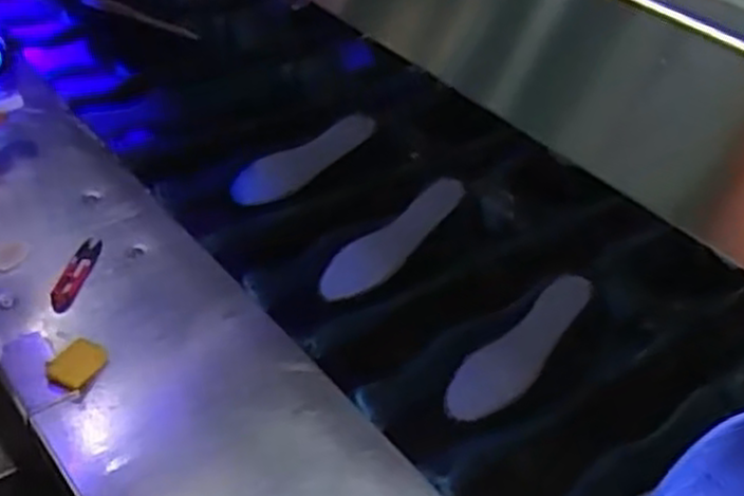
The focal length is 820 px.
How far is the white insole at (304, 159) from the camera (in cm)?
102.3
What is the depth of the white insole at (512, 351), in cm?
81.3
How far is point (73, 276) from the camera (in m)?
0.817
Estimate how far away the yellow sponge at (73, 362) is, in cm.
72.1
